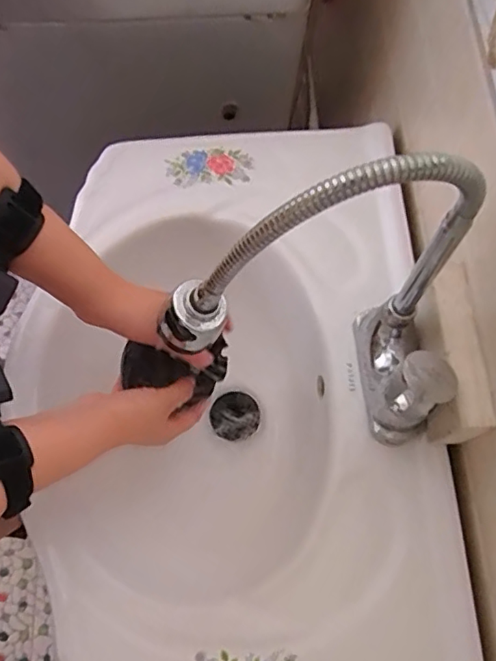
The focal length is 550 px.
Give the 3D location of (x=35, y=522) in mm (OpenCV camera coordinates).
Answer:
(-194, 176, 477)

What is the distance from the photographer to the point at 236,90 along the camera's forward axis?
2.435ft

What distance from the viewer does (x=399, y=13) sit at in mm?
668

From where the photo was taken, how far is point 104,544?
489 millimetres

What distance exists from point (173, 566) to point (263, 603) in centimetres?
8.9

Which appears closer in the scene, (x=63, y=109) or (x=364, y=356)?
(x=364, y=356)

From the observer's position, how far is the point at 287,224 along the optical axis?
1.059ft

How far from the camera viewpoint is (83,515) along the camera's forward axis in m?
0.506

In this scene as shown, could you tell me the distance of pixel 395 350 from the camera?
492 mm

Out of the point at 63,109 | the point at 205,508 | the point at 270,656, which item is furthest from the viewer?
the point at 63,109

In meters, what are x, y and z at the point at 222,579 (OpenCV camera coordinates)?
(-0.023, 0.228, 0.478)

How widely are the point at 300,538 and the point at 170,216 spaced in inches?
14.73

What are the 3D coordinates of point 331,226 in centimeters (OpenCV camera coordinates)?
(8.8, -10.8, 60.6)

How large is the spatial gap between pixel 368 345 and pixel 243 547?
0.225 metres

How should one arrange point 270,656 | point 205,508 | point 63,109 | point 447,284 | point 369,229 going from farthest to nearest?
1. point 63,109
2. point 369,229
3. point 205,508
4. point 447,284
5. point 270,656

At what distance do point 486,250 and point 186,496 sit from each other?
36.6 cm

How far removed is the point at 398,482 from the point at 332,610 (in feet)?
0.424

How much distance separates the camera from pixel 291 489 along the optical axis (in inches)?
21.62

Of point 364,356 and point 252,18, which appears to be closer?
point 364,356

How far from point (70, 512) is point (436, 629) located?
1.117ft

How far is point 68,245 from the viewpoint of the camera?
0.435 metres

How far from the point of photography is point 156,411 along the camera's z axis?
1.490 ft

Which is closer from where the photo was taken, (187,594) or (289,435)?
(187,594)
